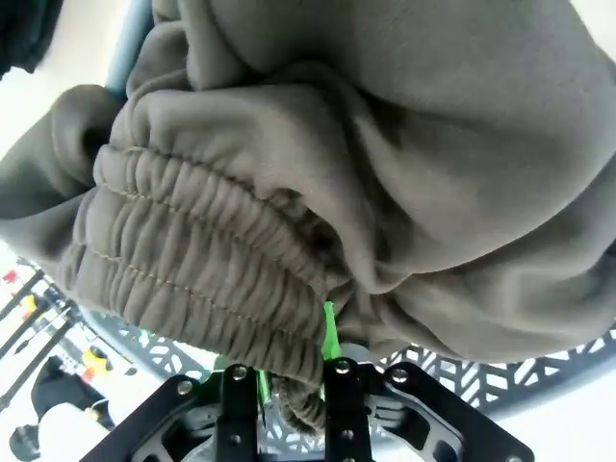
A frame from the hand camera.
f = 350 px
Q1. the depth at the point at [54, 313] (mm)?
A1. around 876 mm

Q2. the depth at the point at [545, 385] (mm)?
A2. around 121 mm

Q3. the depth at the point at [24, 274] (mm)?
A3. around 851 mm

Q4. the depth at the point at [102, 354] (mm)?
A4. around 872 mm

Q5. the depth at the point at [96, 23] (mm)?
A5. around 223 mm

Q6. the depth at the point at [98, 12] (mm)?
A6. around 217 mm

